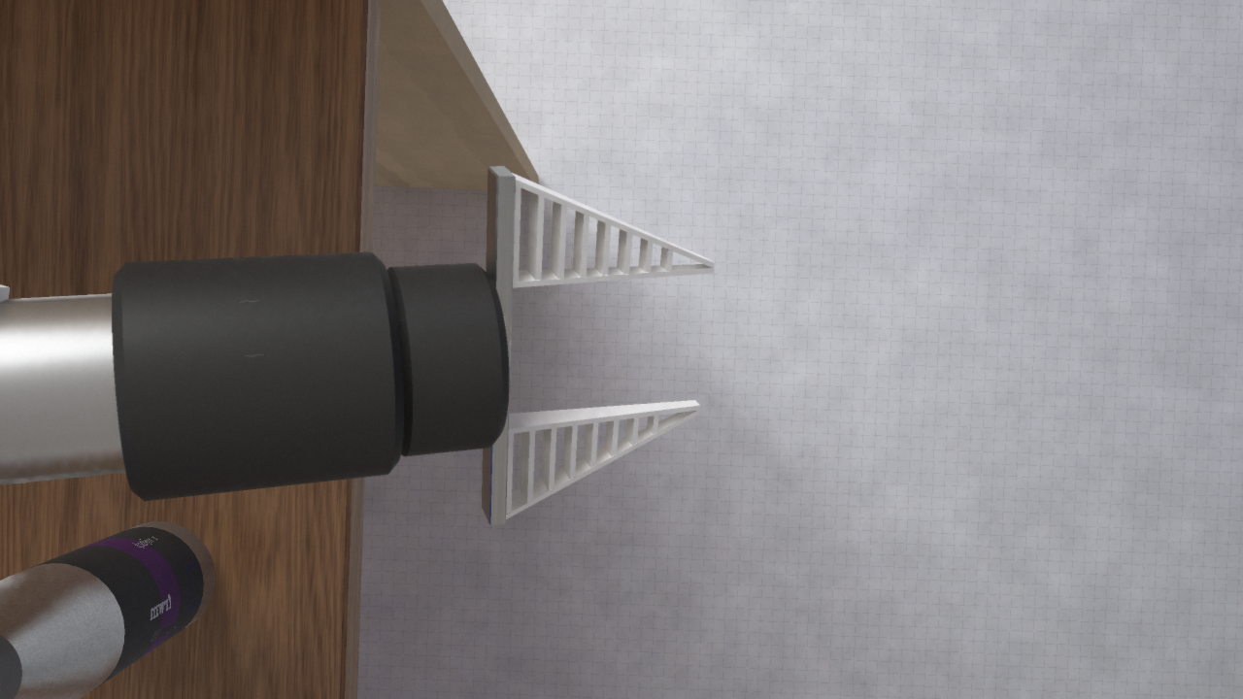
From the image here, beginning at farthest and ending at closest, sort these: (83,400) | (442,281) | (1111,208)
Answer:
(1111,208), (442,281), (83,400)

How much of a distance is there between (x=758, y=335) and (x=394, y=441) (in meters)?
1.103

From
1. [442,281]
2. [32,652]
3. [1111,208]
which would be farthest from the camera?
[1111,208]

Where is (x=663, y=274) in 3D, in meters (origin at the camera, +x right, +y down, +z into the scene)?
(0.014, -0.025, 0.374)

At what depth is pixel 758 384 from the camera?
140.5 centimetres

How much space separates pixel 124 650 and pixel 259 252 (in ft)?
0.615

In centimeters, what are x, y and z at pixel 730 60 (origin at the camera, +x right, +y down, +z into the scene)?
(13.8, -36.6, 139.9)

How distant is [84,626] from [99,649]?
1.1 centimetres

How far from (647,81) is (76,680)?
1123 millimetres

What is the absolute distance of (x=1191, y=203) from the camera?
140.0 centimetres

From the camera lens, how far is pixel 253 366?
1.011 feet

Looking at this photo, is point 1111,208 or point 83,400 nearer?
point 83,400

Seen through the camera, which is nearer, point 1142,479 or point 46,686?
point 46,686

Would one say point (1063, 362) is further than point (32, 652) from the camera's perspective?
Yes

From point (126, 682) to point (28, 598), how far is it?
5.68 inches

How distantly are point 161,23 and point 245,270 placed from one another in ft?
0.841

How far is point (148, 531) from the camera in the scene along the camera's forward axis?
49.8cm

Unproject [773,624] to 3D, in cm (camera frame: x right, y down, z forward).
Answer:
(19.4, 35.2, 141.0)

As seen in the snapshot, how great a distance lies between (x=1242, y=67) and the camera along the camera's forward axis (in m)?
1.398

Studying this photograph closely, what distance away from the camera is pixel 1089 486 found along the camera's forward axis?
140.6 cm

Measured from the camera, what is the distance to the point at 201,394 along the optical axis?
0.304m

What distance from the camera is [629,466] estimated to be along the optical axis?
4.617 feet

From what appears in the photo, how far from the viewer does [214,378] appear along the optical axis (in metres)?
0.305
